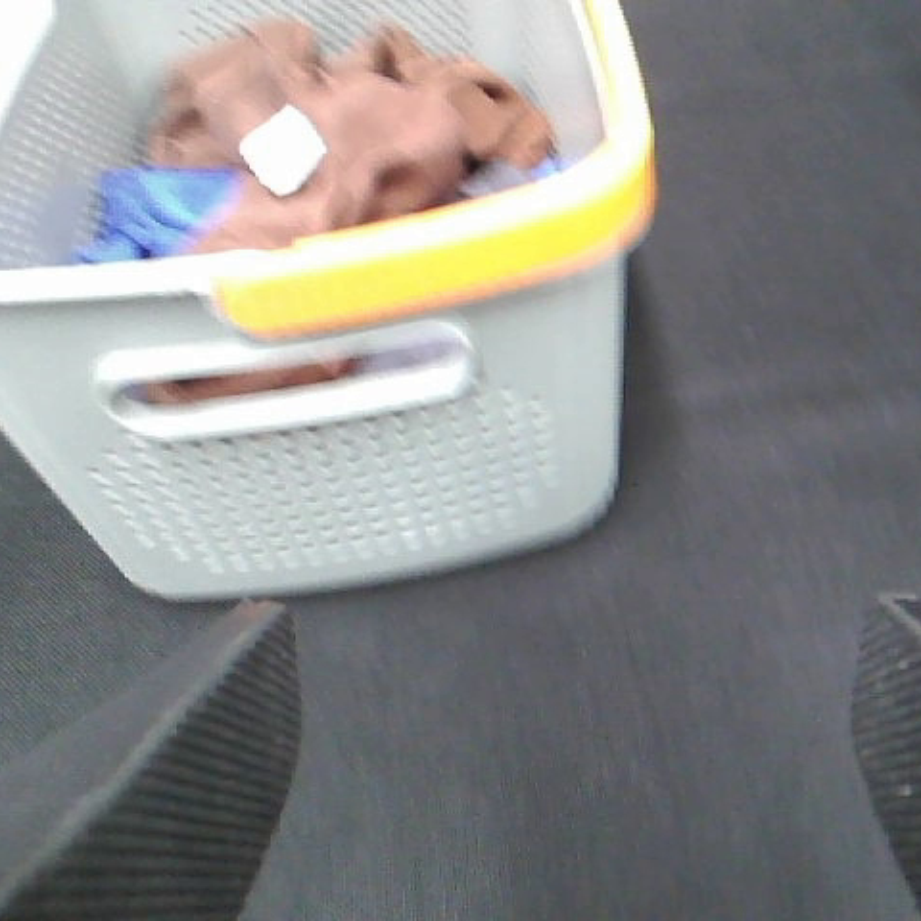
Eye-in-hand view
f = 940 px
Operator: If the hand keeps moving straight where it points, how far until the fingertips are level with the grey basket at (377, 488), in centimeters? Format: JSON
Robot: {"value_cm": 24.1}
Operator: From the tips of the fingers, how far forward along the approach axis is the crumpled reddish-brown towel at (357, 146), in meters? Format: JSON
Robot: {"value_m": 0.413}
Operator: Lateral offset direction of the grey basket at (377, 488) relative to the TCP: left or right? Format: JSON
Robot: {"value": "left"}
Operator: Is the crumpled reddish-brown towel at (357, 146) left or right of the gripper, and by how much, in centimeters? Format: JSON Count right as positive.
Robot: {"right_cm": -10.7}
